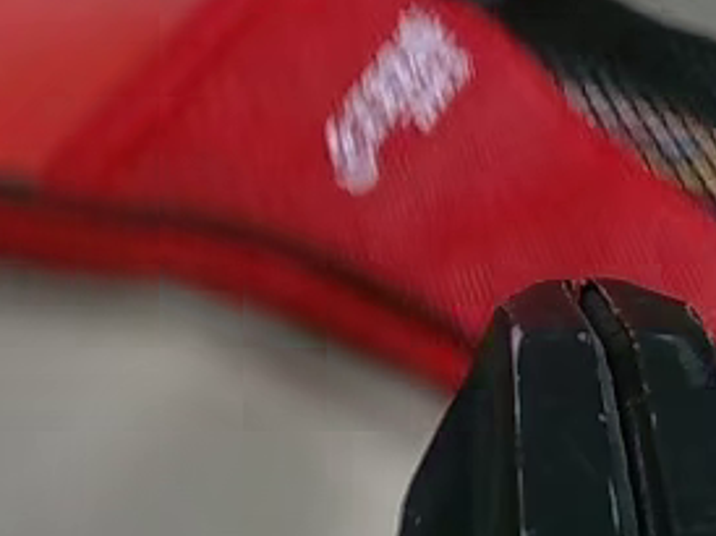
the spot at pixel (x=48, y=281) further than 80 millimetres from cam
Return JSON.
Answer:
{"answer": true}
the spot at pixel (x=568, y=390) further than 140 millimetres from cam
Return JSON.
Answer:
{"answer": false}
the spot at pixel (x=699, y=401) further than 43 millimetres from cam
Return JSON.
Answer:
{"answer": true}
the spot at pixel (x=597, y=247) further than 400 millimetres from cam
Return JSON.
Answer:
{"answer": false}
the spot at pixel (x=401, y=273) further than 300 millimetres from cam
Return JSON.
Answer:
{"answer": false}
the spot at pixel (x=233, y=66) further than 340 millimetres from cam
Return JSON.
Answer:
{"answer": false}
